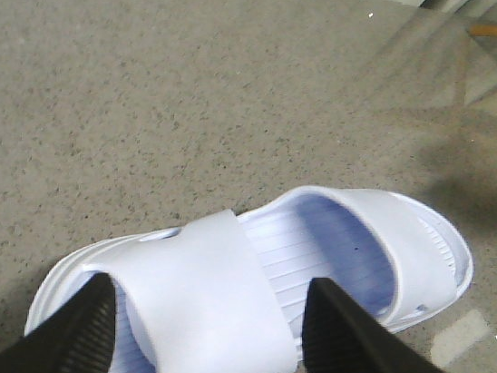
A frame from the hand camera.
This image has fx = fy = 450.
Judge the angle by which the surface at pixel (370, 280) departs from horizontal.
76 deg.
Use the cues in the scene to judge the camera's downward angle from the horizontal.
44 deg.
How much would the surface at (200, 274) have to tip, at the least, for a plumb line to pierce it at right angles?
16 deg.
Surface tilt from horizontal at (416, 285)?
29 deg.
